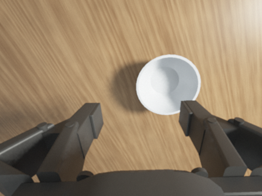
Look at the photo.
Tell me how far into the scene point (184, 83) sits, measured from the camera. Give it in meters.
0.191 meters

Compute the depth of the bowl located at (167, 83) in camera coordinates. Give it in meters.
0.201 meters

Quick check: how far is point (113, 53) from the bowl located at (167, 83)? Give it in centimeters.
9.9 centimeters

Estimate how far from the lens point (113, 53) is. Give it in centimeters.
19.4 centimeters

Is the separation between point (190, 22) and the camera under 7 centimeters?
no

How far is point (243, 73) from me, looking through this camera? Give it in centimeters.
18.5 centimeters

